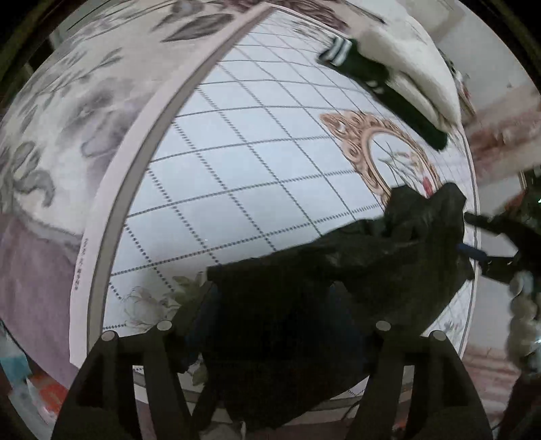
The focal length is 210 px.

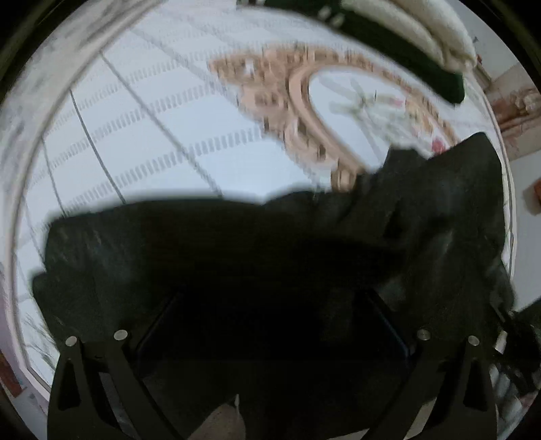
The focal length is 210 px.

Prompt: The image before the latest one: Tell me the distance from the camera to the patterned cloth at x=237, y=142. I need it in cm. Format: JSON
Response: {"result_cm": 26.4}

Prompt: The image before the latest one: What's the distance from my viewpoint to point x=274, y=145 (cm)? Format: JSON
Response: {"result_cm": 28.0}

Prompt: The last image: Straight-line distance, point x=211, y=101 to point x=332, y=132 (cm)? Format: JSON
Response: {"result_cm": 12.0}

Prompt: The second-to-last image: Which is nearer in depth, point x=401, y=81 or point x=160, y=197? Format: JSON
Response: {"result": "point x=160, y=197"}

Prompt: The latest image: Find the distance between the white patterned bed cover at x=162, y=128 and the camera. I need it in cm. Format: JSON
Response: {"result_cm": 15.2}

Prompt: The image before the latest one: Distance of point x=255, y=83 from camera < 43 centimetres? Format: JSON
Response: {"result": true}

